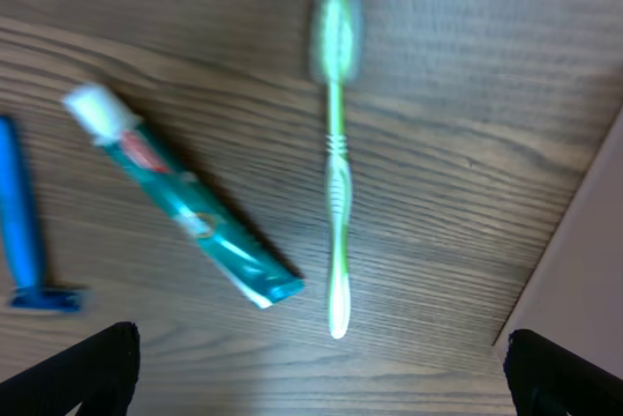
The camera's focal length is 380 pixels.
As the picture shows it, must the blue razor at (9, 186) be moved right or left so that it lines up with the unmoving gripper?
Right.
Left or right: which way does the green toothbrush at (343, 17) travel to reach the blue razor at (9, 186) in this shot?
Left.
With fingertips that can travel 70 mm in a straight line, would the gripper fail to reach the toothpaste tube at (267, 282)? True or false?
True.
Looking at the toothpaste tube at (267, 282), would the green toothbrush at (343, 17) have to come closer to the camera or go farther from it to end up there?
Farther.
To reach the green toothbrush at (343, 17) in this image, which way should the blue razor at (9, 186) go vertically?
Up.
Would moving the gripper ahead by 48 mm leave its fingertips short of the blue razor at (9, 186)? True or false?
True.
